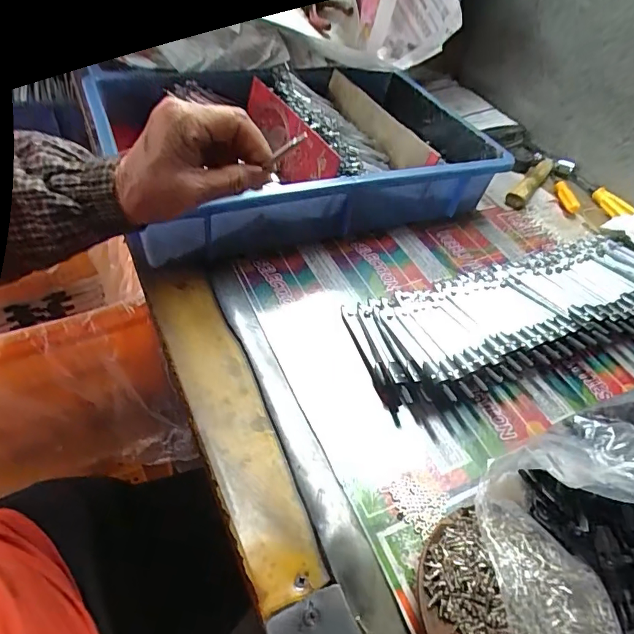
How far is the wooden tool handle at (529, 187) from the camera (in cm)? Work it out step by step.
Opposite edges: (552, 159), (509, 207)
True size ≈ 8.9 cm
Size in pixels = √((552 − 509)² + (207 − 159)²) = 64 px
Focal length ≈ 460 px
Distance = focal length × true size / size in pixels = 460 × 8.9 / 64 = 64.0 cm
